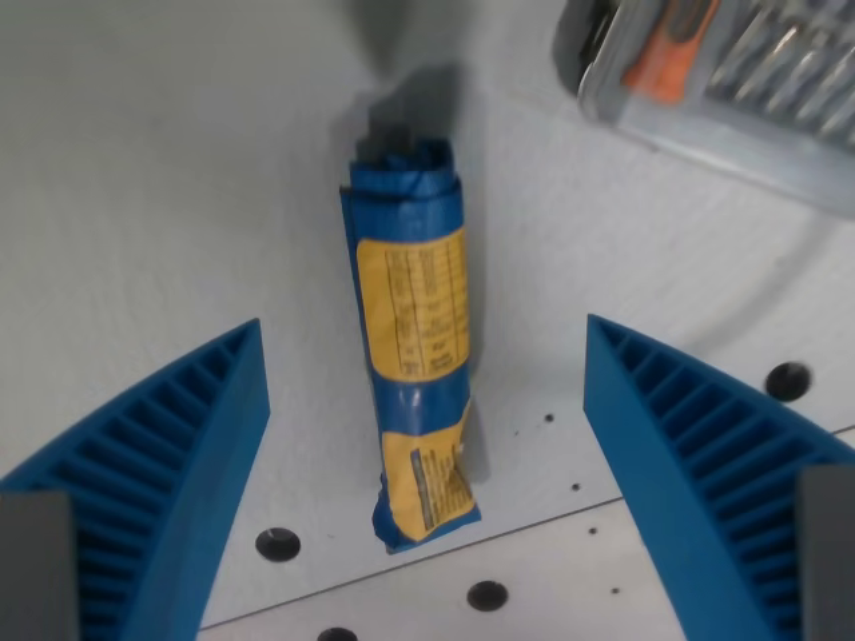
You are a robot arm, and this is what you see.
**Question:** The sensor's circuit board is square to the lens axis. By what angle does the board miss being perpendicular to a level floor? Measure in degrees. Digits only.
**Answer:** 63

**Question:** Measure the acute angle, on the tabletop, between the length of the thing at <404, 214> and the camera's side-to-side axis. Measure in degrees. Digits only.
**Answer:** 86

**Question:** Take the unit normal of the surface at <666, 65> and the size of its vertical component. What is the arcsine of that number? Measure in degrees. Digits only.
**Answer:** 88

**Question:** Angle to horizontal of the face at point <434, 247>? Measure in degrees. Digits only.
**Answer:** 16

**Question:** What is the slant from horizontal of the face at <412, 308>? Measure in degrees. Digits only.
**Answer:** 13

